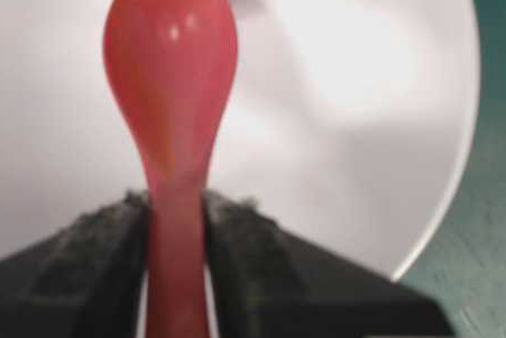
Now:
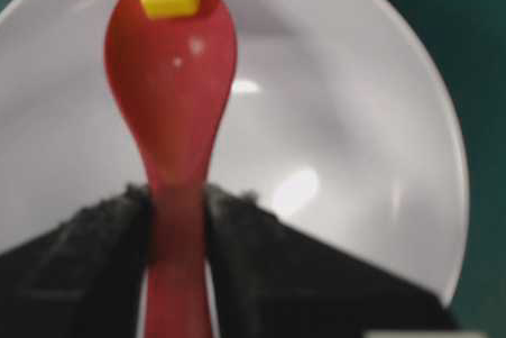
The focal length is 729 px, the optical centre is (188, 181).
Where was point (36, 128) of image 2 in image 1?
out of view
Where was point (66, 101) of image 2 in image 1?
out of view
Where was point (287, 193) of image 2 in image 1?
[270, 44]
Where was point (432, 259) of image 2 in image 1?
[427, 150]
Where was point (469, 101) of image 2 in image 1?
out of view
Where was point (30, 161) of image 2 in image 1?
out of view
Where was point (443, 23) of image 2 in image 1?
out of view
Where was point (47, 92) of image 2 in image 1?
out of view
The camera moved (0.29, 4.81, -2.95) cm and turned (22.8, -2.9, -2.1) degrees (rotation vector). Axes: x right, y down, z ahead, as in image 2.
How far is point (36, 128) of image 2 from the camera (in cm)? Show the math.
Same point in image 1: out of view, so can't triangulate
Estimated depth ~ 25.8 cm
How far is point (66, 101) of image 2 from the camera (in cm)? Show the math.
Same point in image 1: out of view, so can't triangulate
Estimated depth ~ 26.2 cm
